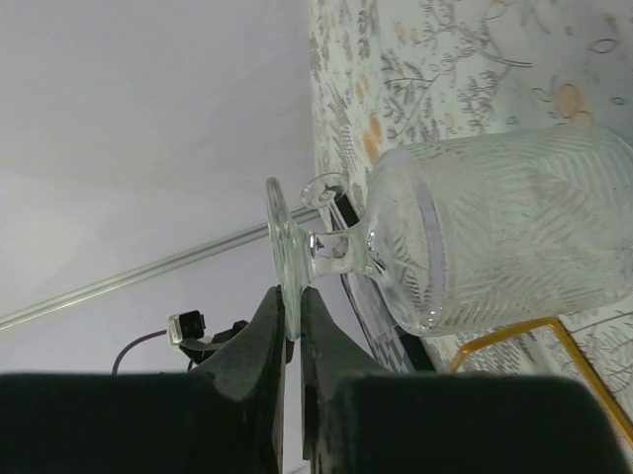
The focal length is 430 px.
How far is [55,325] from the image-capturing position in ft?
3.497

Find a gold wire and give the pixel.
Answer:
[565,341]

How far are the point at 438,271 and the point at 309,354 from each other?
5.3 cm

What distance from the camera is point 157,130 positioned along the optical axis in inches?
23.57

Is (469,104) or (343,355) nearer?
(343,355)

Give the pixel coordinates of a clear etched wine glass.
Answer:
[516, 227]

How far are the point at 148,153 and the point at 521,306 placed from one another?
61.8cm

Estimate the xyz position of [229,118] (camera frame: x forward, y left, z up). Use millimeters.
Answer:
(638, 130, 177)

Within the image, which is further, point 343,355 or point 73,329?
point 73,329

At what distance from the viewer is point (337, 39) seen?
1.322 feet

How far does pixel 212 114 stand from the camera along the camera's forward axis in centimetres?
61.0

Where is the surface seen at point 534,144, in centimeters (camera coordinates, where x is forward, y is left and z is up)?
(13.6, -6.8, 2.9)

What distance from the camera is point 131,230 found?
0.858 m

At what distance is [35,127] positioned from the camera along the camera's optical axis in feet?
1.659

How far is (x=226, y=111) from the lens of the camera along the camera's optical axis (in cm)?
61.9

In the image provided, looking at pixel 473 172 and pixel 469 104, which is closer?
pixel 473 172

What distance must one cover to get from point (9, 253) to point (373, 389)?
92.8 centimetres

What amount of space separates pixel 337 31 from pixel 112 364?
0.980 metres

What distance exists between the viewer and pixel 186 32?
1.519 feet
